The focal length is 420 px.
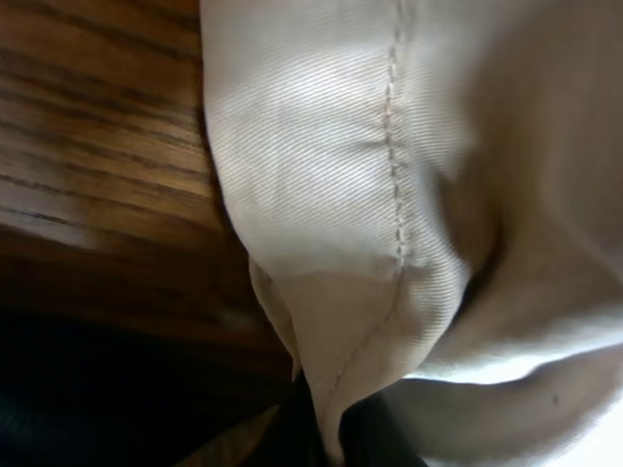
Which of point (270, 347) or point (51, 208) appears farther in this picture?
point (270, 347)

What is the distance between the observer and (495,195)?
0.280ft

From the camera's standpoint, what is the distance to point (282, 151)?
6.8 centimetres

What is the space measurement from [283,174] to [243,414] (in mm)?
61

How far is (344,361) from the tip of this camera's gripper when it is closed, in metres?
0.008

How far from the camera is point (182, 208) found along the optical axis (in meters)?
0.070

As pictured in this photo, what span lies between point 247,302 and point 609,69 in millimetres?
81

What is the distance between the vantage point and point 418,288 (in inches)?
3.59

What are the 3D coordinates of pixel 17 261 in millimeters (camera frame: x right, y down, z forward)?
(-48, 5, 70)

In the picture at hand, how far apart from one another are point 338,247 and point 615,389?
4.07 inches

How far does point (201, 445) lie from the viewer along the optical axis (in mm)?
99

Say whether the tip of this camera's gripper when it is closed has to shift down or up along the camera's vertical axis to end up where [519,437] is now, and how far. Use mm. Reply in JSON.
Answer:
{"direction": "down", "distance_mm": 26}

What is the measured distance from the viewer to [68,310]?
0.253 feet

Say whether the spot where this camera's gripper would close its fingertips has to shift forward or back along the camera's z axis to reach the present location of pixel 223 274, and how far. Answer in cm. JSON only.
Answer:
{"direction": "back", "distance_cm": 1.7}

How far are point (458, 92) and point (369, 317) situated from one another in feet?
0.162

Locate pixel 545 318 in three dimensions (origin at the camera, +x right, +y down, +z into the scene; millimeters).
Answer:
(57, 21, 100)

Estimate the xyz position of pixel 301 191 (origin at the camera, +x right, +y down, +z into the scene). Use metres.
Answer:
(-0.002, -0.007, 0.074)

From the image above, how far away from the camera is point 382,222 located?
8.1cm

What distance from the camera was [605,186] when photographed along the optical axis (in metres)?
0.088

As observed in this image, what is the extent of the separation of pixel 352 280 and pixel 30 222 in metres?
0.058

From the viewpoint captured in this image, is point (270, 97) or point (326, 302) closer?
point (270, 97)

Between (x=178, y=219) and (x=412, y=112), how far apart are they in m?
0.043

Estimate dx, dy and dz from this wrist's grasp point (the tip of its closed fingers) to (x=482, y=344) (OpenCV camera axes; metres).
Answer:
(0.037, -0.007, 0.005)

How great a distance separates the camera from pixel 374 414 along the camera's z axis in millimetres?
68

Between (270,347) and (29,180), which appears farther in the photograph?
(270,347)
